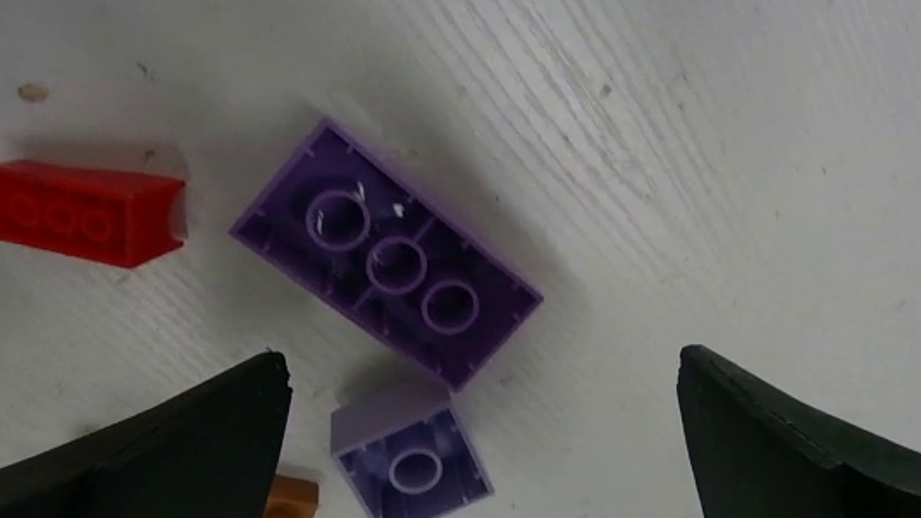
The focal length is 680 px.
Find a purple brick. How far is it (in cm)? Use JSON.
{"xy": [336, 221], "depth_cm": 14.6}
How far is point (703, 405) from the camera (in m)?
0.13
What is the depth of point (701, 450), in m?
0.13
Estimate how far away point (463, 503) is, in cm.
17.5
